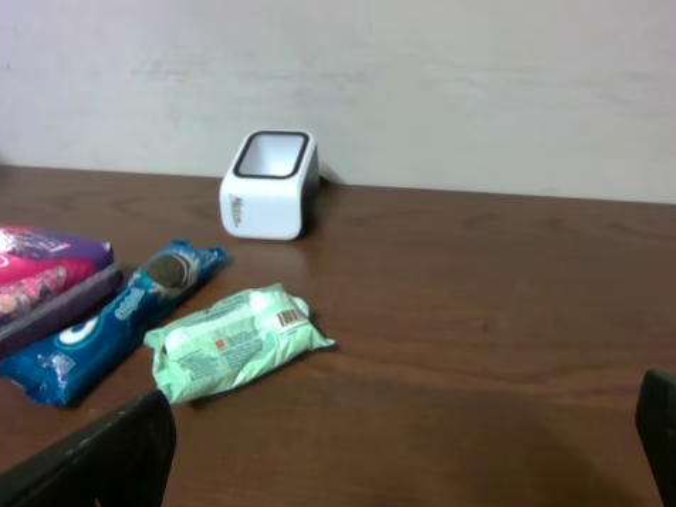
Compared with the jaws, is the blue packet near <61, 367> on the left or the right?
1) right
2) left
2
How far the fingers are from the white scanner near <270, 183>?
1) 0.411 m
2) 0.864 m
1
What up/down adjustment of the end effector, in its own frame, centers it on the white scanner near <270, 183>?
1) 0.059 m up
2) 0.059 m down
2
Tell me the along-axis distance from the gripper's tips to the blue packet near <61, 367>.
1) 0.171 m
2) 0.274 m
1
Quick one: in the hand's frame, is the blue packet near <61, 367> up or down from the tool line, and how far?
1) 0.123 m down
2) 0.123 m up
1
